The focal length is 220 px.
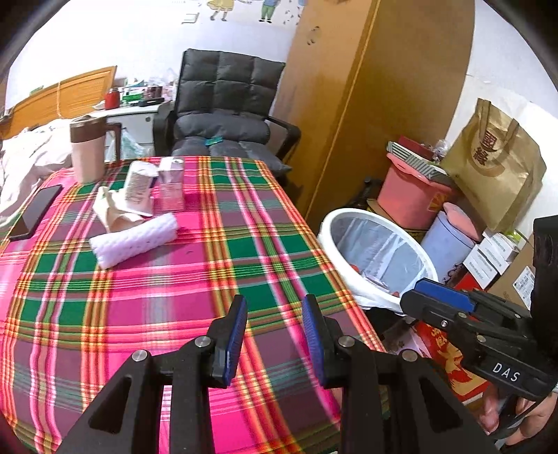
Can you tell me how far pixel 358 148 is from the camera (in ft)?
2.070

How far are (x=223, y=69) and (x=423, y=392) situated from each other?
3.146 ft

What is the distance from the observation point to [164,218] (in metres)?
0.232

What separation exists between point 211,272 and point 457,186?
0.807 metres

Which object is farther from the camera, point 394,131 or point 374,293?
point 394,131

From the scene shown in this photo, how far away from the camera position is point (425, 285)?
0.145 meters

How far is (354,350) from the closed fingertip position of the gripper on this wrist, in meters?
0.067

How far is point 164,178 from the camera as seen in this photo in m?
0.252

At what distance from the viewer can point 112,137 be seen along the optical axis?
62.5cm

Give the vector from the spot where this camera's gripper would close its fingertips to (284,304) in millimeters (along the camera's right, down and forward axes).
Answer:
(8, 28, 91)

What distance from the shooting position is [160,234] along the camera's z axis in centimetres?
22.4

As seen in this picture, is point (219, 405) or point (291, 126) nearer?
point (219, 405)

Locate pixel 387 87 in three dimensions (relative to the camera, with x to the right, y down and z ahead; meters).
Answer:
(0.350, -0.499, 0.477)

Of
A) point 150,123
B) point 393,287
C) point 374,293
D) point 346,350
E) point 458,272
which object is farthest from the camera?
point 150,123

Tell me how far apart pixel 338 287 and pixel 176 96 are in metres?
0.915

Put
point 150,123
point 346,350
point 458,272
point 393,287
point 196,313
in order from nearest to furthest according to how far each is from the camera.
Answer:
point 346,350 < point 196,313 < point 393,287 < point 458,272 < point 150,123

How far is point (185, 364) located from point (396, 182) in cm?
77.1

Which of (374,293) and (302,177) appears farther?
(302,177)

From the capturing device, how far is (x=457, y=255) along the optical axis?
1.650 feet

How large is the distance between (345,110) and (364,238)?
39.8cm

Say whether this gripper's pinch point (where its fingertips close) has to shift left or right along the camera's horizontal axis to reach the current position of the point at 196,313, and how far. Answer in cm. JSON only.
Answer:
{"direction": "left", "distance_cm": 7.6}

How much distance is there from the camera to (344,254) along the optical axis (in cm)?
46.2

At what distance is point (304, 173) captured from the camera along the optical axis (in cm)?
76.4

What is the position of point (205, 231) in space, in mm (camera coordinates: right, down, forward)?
(-95, -17, 278)

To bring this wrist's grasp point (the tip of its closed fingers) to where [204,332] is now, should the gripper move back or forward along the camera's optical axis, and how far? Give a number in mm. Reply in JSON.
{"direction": "forward", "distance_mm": 44}

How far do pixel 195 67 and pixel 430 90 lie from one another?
89.0 centimetres

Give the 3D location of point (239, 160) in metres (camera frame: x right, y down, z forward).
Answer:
(-0.090, -0.202, 0.483)
